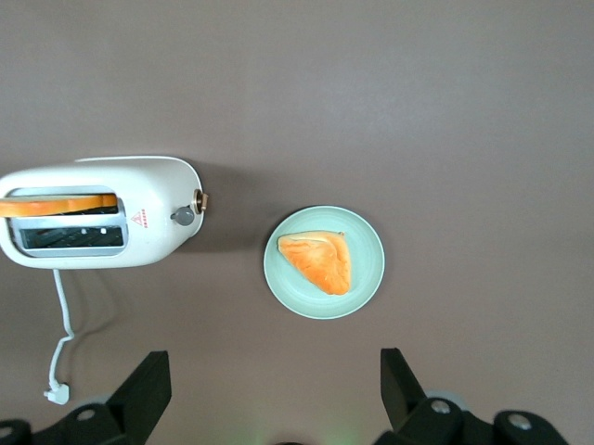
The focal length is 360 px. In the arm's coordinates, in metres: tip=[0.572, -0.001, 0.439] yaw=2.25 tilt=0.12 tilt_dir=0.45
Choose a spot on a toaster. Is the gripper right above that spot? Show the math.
Toaster: pixel (155, 212)
Spot straight below the gripper: (303, 190)
Gap right in the image ≈ -0.176 m
Gap up in the image ≈ 0.000 m
Image right, in the arm's axes = (cos(yaw), sin(yaw)) = (cos(2.25), sin(2.25)) = (-0.628, 0.778)
Image up, in the arm's axes = (-sin(yaw), cos(yaw)) = (-0.778, -0.628)
Move = gap right × image right + gap up × image up = -0.176 × (-0.628, 0.778) + 0.000 × (-0.778, -0.628) = (0.111, -0.137) m
Target = tip + move = (0.572, -0.001) + (0.111, -0.137) = (0.683, -0.138) m
Length of the move = √(0.111² + (-0.137)²) = 0.176 m
Lined up (within 0.02 m)? 0.176 ≥ 0.02, so no
